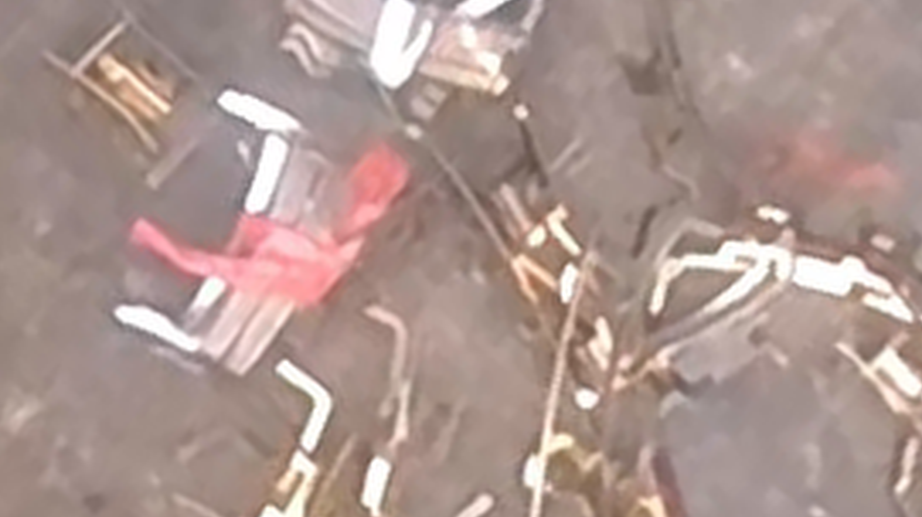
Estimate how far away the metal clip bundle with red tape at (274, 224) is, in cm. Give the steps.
Edge pixels: (304, 124), (158, 344)
Real span ≈ 5.5 cm
Span in pixels = √((304 - 158)² + (344 - 124)²) = 264 px
Focal length ≈ 1970 px
Distance from the camera = focal length · real span / span in pixels = 1970 · 5.5 / 264 = 41.0 cm
